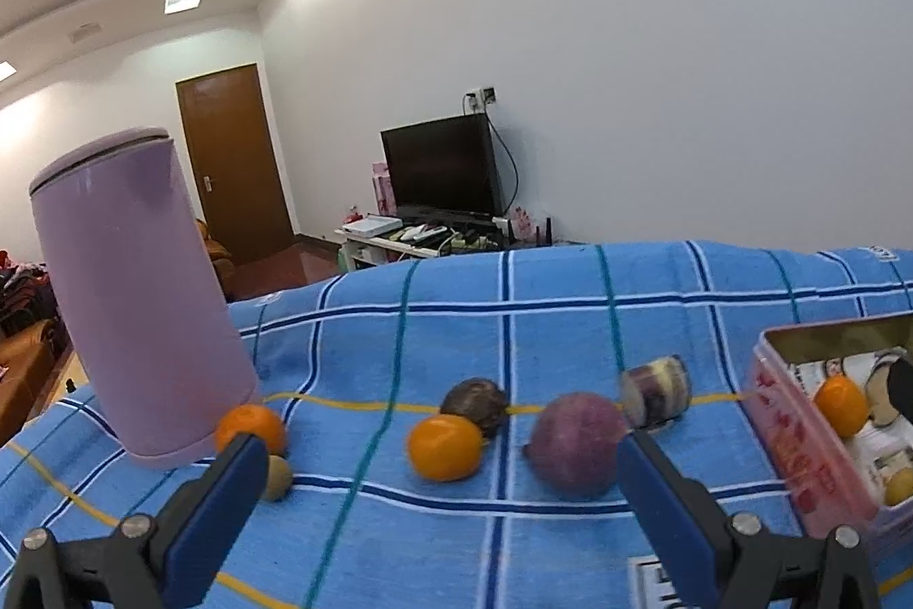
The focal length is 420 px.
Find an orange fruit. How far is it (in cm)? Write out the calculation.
Position in the image: (443, 445)
Edges: (407, 443), (481, 452)
Apparent span = √((481 − 407)² + (452 − 443)²) = 75 px
Physical span ≈ 4.0 cm
Distance from the camera = focal length × physical span / apparent span = 420 × 4.0 / 75 = 22.4 cm
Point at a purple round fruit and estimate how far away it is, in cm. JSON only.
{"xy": [580, 429], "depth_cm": 17.6}
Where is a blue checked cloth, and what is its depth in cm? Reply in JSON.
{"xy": [484, 603], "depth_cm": 14.5}
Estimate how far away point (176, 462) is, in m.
0.249
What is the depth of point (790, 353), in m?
0.207
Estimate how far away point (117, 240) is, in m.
0.201
